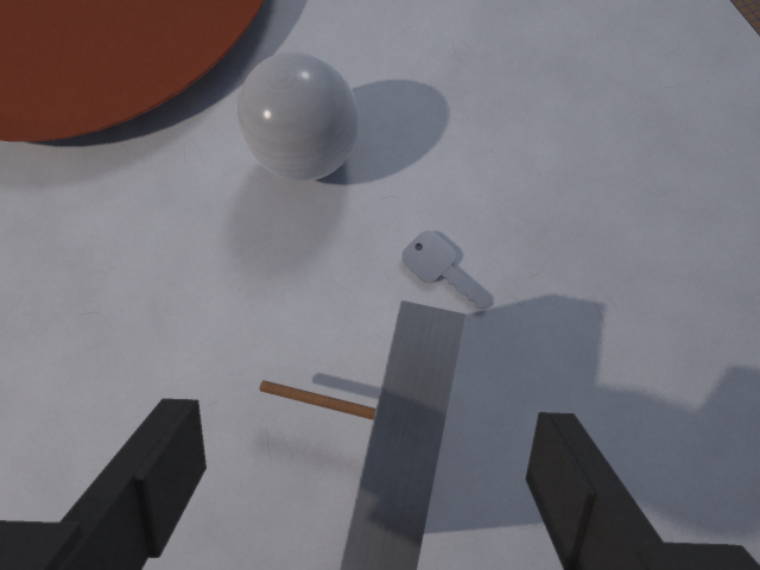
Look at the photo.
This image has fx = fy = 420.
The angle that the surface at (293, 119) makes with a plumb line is 53 degrees.
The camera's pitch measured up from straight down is 16 degrees.
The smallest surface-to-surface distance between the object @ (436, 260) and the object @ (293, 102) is 51 mm.
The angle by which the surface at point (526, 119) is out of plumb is 90 degrees.
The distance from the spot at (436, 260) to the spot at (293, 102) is 94 mm.
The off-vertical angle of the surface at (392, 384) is 90 degrees.
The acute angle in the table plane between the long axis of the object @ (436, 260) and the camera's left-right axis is 45 degrees.
